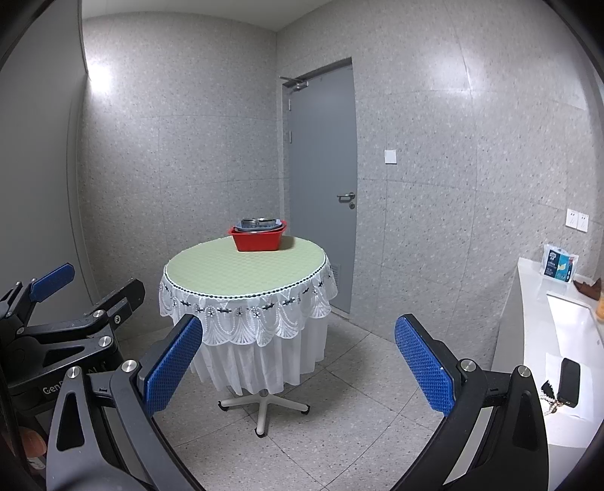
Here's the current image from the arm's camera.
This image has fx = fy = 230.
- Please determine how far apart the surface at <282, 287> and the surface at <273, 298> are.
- The real-world distance between the surface at <282, 287> and the surface at <273, 298> is approximately 0.04 m.
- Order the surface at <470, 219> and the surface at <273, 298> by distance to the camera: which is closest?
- Comparing the surface at <470, 219> and the surface at <273, 298>, the smaller distance from the camera belongs to the surface at <273, 298>.
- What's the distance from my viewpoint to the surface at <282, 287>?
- Along the camera's viewing axis, the surface at <282, 287> is 0.62 m out.
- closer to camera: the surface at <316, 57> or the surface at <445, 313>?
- Measured from the camera, the closer of the surface at <316, 57> and the surface at <445, 313> is the surface at <445, 313>.
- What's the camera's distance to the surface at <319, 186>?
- The scene depth at the surface at <319, 186> is 1.97 m.
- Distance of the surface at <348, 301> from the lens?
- From the viewpoint of this photo, the surface at <348, 301> is 1.96 m away.
